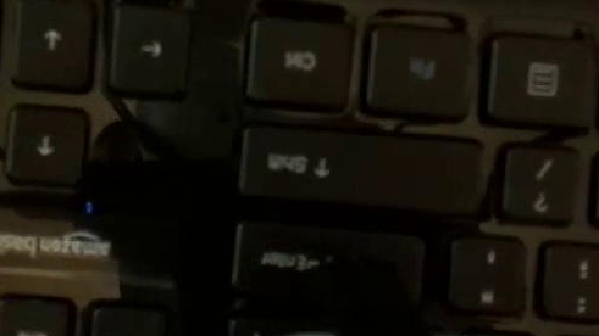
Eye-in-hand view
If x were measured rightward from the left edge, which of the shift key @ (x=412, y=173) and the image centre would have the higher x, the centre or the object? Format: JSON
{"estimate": "the object"}
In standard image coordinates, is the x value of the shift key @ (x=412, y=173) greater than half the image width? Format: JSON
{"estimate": "yes"}
